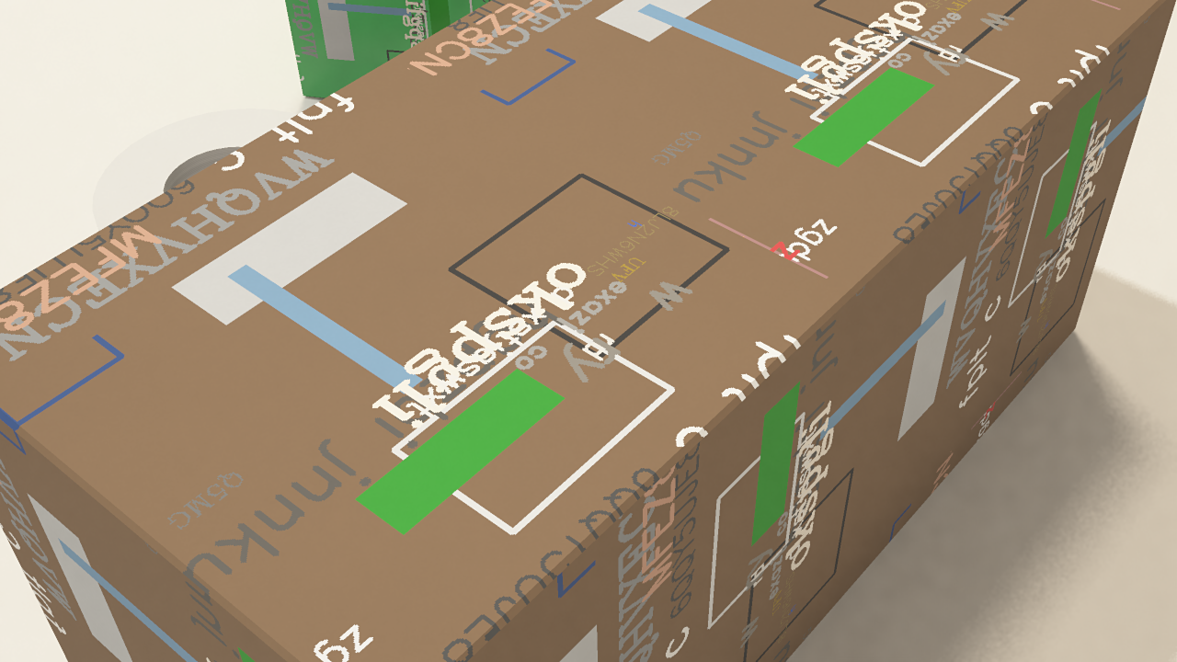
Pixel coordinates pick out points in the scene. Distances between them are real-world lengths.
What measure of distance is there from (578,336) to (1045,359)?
0.555ft

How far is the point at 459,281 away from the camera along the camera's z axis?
0.718ft

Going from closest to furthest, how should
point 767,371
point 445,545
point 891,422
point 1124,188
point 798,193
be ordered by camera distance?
point 445,545, point 767,371, point 798,193, point 891,422, point 1124,188

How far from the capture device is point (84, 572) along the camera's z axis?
0.718ft

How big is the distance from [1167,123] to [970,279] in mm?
187

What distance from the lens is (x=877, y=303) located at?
226mm

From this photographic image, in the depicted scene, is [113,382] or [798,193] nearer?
[113,382]

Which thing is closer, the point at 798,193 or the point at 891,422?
the point at 798,193

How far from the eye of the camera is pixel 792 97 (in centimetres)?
25.4

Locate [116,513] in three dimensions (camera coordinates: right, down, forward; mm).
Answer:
(-63, 24, 187)

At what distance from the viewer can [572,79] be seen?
10.21 inches

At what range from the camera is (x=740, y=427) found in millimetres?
204

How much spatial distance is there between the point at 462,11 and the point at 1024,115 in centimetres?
19.4

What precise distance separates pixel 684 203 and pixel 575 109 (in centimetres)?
3.3

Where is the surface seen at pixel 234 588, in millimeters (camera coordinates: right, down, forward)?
(-45, 33, 177)

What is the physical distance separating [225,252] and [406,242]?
29 millimetres

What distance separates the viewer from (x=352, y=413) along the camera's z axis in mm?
199

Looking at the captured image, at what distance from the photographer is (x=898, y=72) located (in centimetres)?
25.9

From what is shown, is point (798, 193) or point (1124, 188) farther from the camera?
point (1124, 188)

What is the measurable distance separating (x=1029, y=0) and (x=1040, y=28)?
1.0 cm

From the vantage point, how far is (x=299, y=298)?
0.217 metres

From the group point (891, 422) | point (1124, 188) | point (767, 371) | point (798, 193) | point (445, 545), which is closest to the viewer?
point (445, 545)

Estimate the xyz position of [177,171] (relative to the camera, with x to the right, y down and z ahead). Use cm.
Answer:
(-11.0, -4.3, 37.2)
